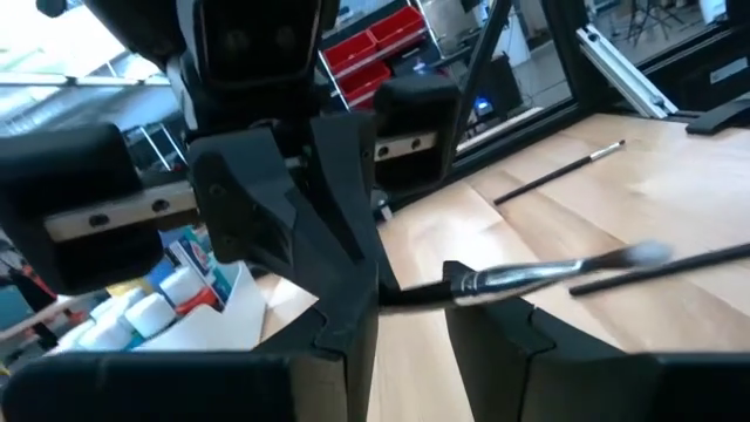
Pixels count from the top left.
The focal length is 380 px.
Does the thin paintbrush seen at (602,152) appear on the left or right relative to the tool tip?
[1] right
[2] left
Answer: [1]
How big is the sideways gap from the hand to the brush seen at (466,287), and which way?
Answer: 0.4 inches right
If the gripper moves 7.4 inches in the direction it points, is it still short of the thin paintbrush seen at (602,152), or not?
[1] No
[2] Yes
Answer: [2]
